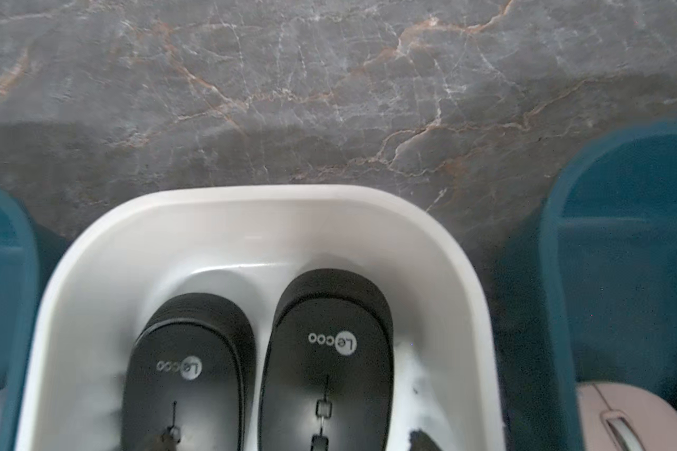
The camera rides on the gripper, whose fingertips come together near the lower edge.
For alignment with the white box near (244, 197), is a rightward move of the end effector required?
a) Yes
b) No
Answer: b) No
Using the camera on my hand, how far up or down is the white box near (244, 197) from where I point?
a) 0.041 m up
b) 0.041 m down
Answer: a) 0.041 m up
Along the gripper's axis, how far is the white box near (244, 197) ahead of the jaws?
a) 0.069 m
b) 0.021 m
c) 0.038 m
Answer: a) 0.069 m
